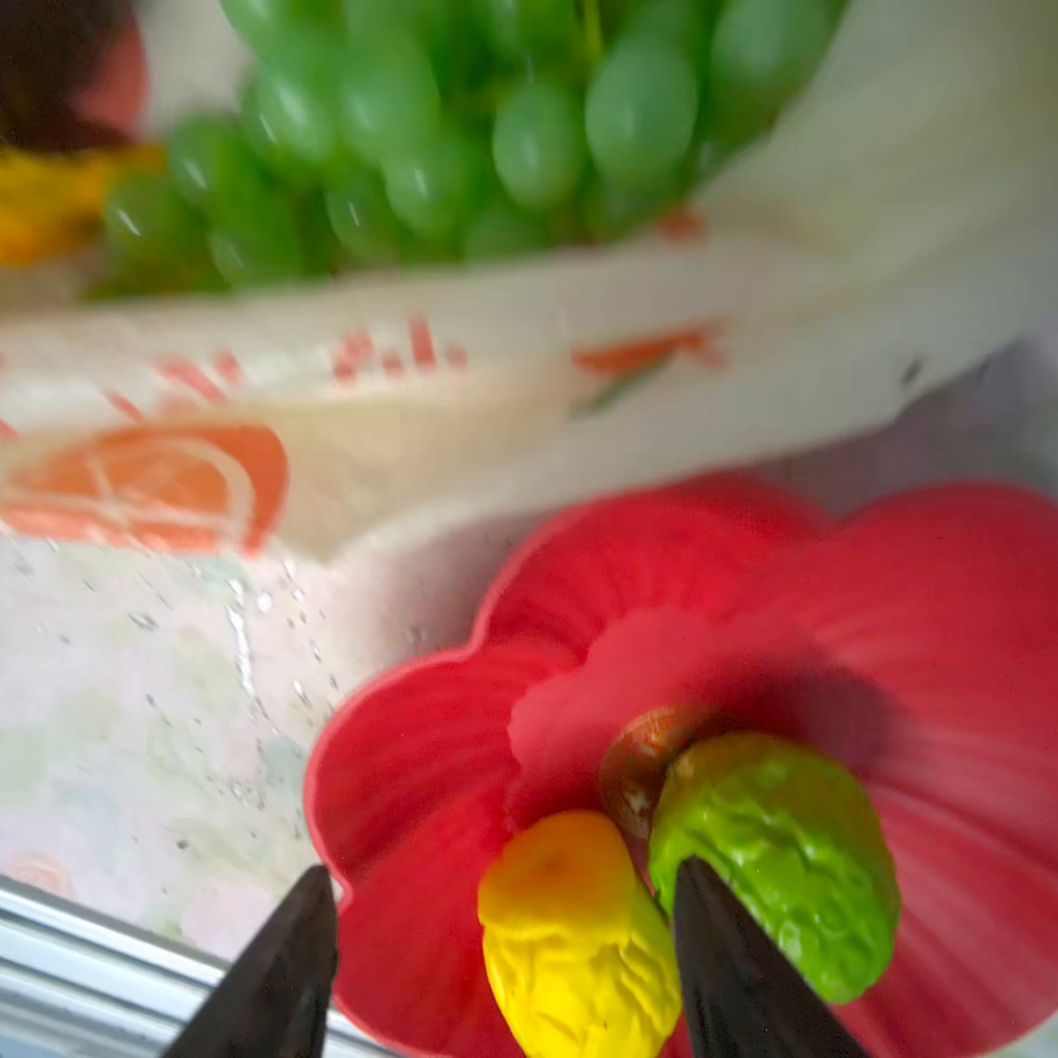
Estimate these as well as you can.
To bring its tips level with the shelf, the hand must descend eleven centimetres.
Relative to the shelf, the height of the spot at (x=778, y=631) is zero centimetres.
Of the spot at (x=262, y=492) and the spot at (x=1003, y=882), the spot at (x=262, y=492) is higher.
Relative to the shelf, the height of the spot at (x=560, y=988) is six centimetres.
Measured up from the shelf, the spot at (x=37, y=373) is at seven centimetres.
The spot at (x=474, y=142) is five centimetres above the shelf.
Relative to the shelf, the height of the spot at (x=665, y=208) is five centimetres.
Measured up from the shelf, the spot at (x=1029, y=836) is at four centimetres.
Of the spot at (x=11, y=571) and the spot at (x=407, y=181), the spot at (x=407, y=181) is higher.
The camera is eighteen centimetres above the shelf.
